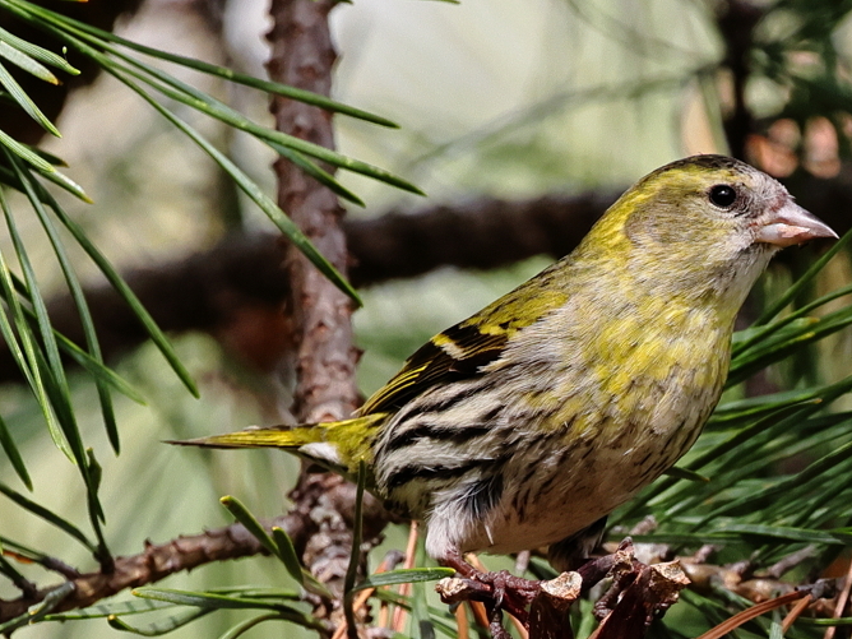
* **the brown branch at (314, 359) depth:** 12.3 inches.
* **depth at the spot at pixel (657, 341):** 12.1 inches.
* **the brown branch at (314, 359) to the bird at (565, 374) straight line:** 1.6 inches.
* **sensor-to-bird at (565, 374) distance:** 12.1 inches.
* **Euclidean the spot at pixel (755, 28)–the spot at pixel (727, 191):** 3.1 inches.
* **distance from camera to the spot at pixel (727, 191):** 13.6 inches.
